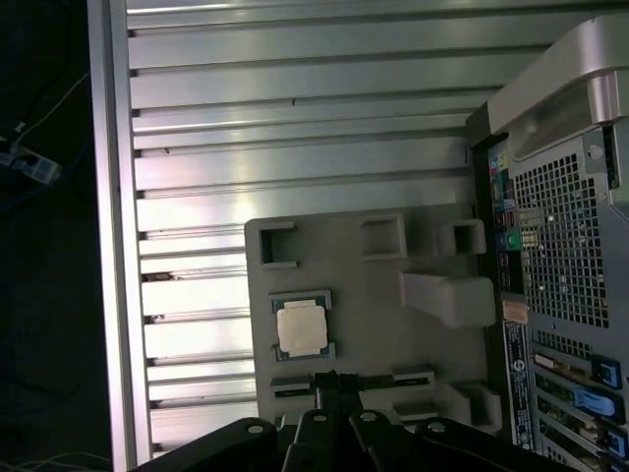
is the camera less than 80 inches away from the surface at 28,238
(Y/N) Y
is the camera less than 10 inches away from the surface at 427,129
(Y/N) N
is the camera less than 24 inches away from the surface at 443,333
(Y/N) Y
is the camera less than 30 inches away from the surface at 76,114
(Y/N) N
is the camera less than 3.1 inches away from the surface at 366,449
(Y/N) N
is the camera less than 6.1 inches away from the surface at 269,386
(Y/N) N
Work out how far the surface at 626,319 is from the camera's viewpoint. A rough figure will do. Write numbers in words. Eight inches
